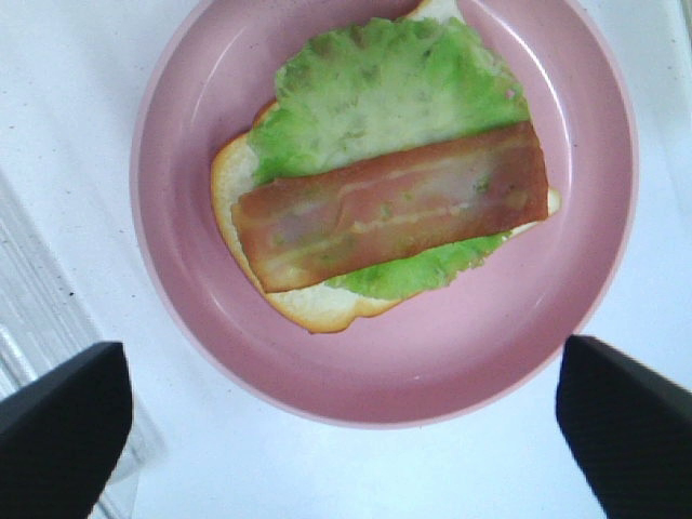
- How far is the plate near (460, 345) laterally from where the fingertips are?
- right: 0.058 meters
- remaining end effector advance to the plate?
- 0.122 meters
